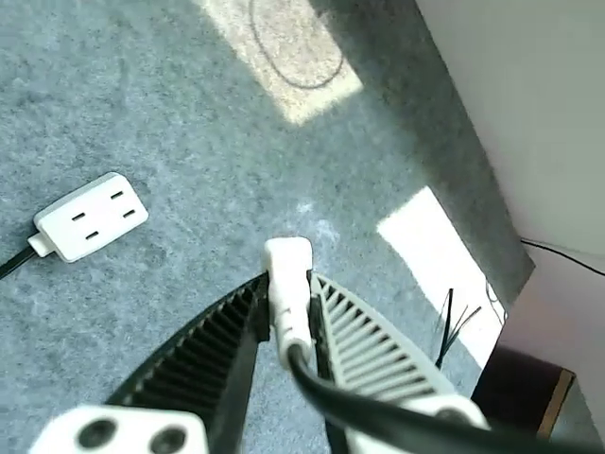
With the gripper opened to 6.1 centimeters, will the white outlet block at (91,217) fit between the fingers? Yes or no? Yes
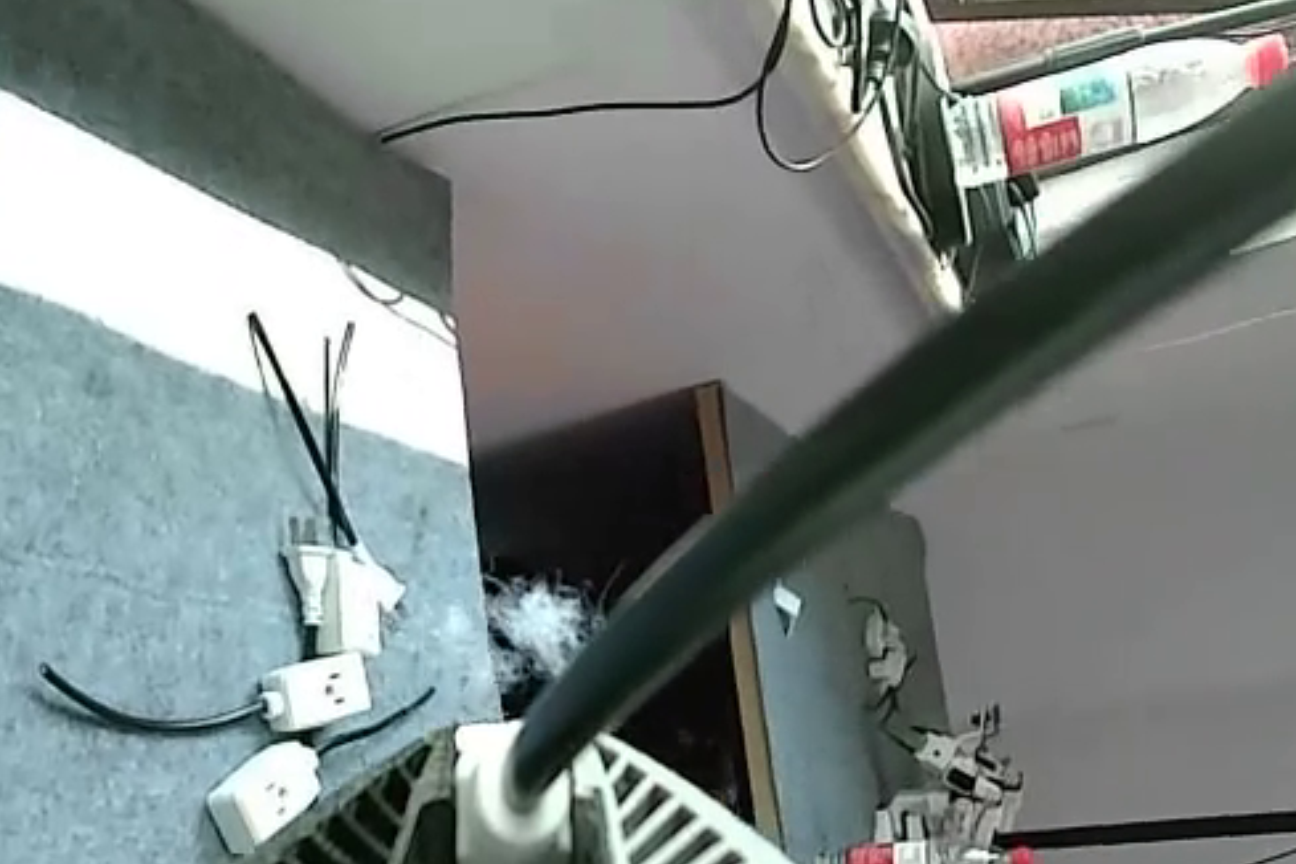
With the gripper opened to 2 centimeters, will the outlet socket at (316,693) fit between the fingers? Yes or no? No
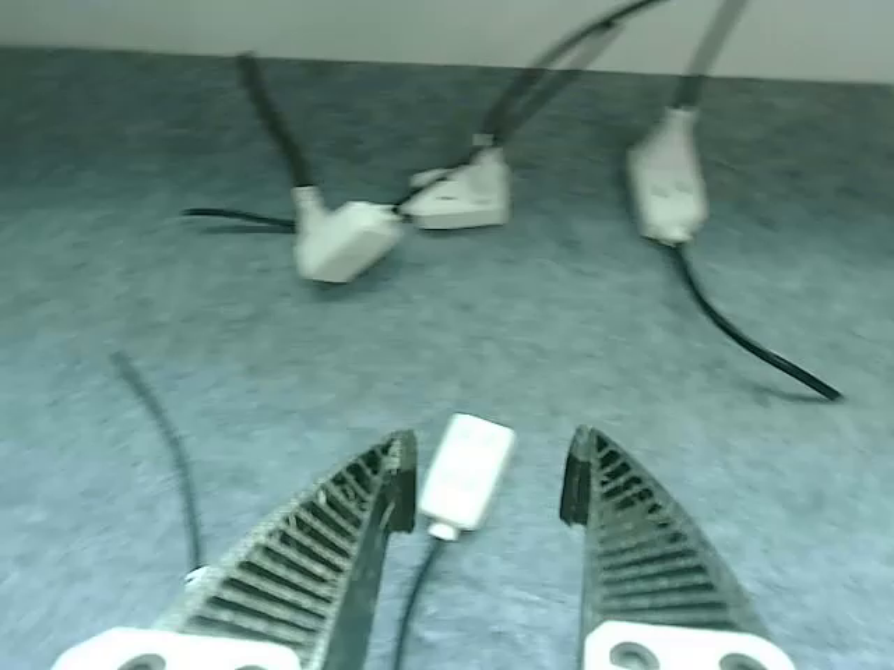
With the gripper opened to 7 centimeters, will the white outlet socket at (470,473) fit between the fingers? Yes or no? Yes
